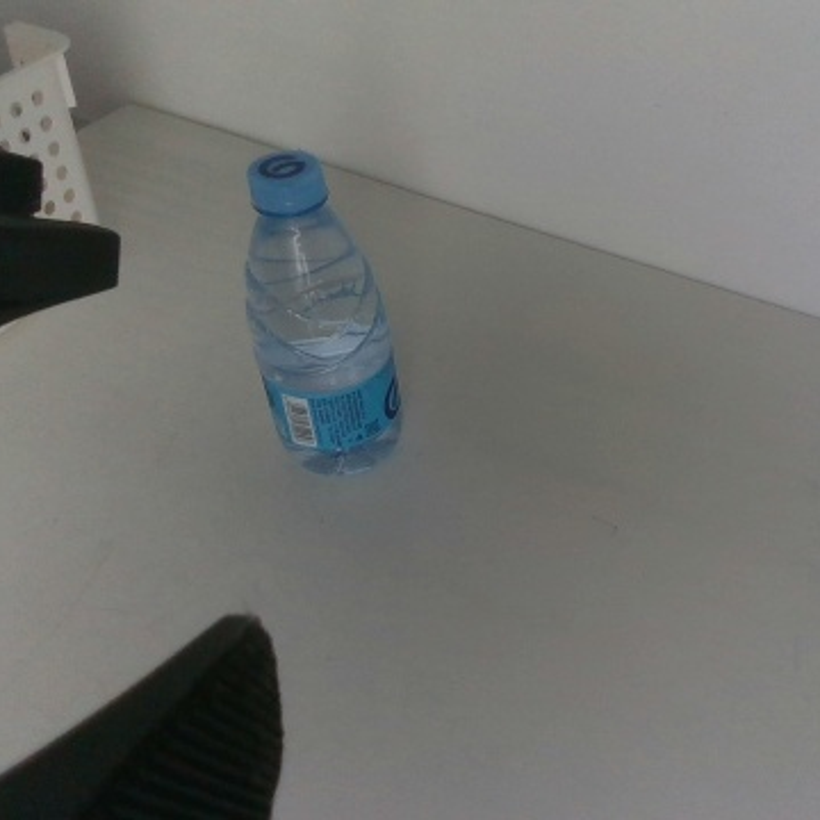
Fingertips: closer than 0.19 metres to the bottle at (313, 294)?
no
